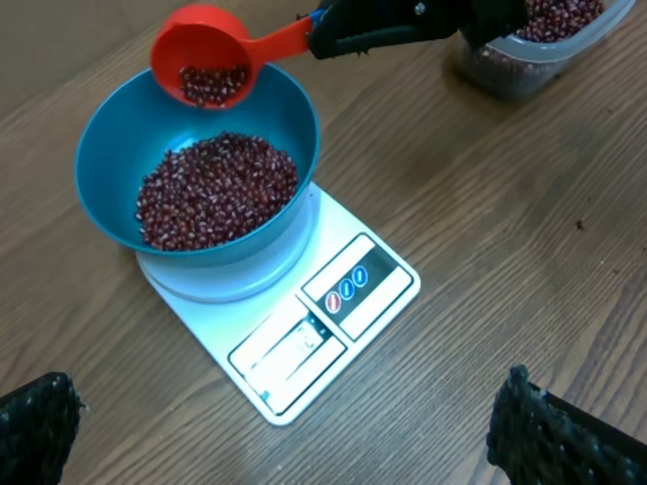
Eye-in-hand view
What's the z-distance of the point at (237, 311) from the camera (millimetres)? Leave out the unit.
319
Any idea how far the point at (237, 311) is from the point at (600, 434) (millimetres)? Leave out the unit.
271
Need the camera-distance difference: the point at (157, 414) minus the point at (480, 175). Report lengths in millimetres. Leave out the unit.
-84
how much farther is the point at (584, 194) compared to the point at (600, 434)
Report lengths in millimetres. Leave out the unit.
311
